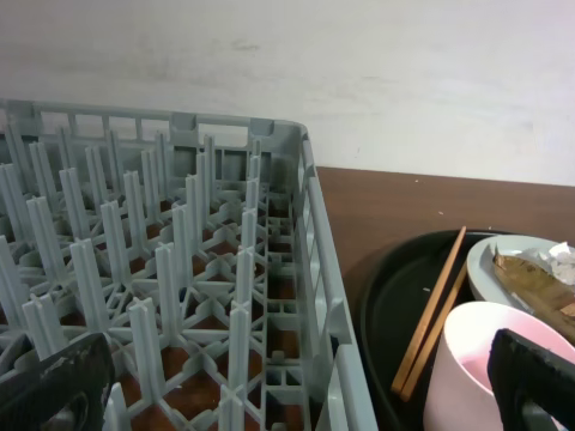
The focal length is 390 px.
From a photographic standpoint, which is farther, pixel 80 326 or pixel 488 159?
pixel 488 159

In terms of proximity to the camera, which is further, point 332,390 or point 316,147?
point 316,147

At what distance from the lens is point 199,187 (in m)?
0.405

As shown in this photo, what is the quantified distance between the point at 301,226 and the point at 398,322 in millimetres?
123

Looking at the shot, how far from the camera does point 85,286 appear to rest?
28.3 centimetres

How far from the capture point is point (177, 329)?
0.968 feet

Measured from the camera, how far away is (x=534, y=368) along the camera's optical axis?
0.247ft

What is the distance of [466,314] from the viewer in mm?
233

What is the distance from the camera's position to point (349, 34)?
56.0 cm

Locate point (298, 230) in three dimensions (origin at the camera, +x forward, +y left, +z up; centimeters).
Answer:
(39.4, -1.2, -1.5)

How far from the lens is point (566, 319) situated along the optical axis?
31.4 centimetres

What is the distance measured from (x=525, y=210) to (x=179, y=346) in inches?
20.94

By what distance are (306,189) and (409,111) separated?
1.129ft

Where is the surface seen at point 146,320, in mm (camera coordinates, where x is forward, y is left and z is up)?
(230, 82, -61)

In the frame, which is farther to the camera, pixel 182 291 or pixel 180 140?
pixel 180 140

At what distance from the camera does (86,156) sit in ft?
1.435

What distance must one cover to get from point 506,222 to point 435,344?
29.7cm
